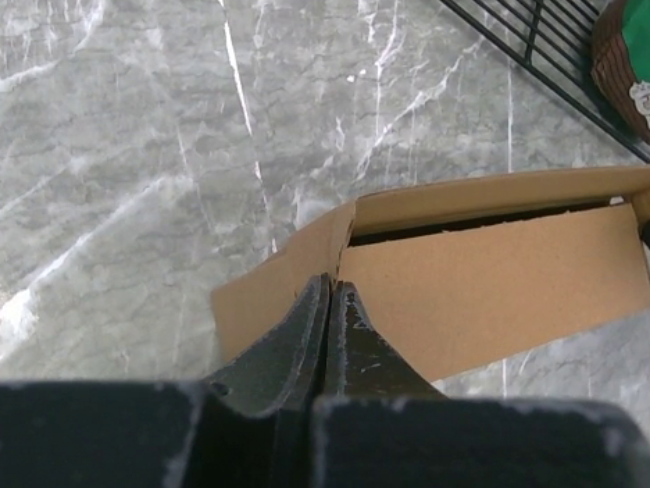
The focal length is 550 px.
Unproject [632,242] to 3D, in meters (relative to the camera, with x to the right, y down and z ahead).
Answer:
(0.144, -0.001, 0.245)

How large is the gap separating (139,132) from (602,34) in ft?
1.097

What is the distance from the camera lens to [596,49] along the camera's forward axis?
1.262 ft

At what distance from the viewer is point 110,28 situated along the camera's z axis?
10.16 inches

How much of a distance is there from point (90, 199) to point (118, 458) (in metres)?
0.228

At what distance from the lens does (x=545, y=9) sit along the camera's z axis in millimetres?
393

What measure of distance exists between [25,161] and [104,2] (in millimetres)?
88

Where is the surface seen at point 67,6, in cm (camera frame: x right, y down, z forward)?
(-11.8, -10.9, 25.1)

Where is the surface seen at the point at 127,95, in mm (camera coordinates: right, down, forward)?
(-92, -69, 255)

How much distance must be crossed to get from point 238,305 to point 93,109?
110 mm

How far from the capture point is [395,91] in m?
0.327

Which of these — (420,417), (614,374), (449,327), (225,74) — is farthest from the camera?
(614,374)

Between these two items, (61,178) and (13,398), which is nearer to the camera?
(13,398)

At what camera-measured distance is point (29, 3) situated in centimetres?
24.4

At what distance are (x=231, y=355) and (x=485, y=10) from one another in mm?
281

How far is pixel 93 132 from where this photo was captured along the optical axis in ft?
0.806

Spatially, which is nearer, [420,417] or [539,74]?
[420,417]

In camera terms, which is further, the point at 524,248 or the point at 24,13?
the point at 24,13

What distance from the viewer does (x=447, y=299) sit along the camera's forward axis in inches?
7.68

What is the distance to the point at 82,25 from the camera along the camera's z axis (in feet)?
0.829

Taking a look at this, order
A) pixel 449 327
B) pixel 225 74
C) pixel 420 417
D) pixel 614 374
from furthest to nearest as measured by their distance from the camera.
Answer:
pixel 614 374 > pixel 225 74 > pixel 449 327 > pixel 420 417

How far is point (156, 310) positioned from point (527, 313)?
157 mm

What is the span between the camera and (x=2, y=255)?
0.727ft
